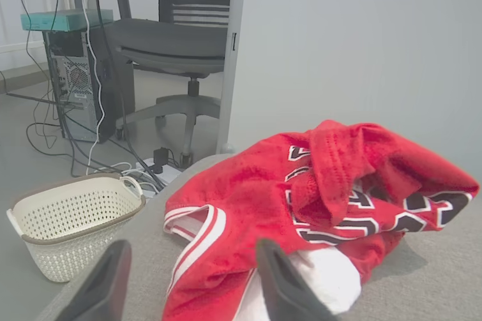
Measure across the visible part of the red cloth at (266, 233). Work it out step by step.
True span ≈ 20.6 cm
Endpoints: (171, 281), (431, 152)
Span in pixels = √((431 − 171)² + (281 − 152)²) = 290 px
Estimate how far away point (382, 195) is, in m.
0.243
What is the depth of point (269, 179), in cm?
27.2
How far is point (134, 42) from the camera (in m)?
1.019
